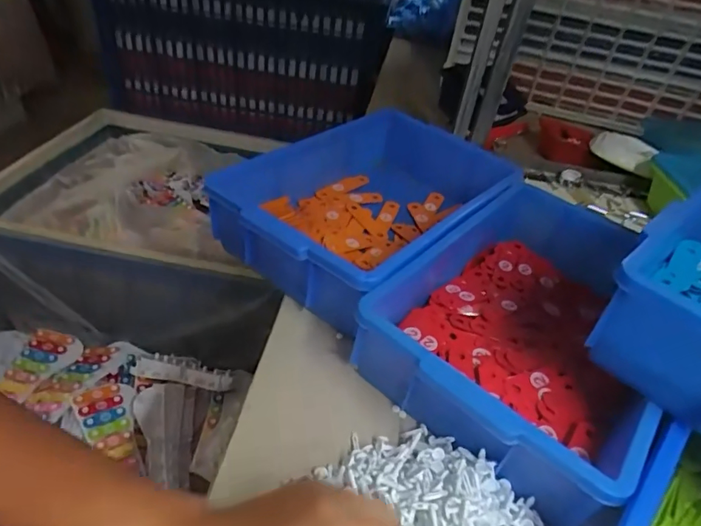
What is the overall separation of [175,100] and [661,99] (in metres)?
1.236

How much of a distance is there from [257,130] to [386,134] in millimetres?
838

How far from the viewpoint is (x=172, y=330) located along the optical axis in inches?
42.72

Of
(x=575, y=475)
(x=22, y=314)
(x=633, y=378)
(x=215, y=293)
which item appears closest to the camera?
(x=575, y=475)

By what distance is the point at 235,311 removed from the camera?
3.356 feet

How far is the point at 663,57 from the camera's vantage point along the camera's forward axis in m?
1.028

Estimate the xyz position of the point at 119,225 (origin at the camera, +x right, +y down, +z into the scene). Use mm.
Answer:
(-539, -87, 1112)

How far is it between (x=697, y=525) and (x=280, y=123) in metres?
1.344

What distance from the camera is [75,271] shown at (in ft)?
3.249

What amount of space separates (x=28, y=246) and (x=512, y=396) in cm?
98.5

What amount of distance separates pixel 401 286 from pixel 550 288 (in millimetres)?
255

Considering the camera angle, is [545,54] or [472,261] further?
[545,54]

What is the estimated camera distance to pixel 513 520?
37.2cm

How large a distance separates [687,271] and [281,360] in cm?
41.1

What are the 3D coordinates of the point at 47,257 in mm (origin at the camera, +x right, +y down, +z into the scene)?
(-624, -12, 981)

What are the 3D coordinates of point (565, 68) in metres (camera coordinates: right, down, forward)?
(0.493, -0.445, 1.093)

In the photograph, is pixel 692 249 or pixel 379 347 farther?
pixel 692 249

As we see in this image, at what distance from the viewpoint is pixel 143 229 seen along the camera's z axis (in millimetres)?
1160

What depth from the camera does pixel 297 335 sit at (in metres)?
0.506

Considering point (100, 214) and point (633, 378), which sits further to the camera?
point (100, 214)

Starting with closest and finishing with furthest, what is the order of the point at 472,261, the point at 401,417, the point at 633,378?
the point at 633,378 → the point at 401,417 → the point at 472,261

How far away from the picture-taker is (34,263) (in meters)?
0.991

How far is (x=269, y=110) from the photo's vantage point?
4.695 feet
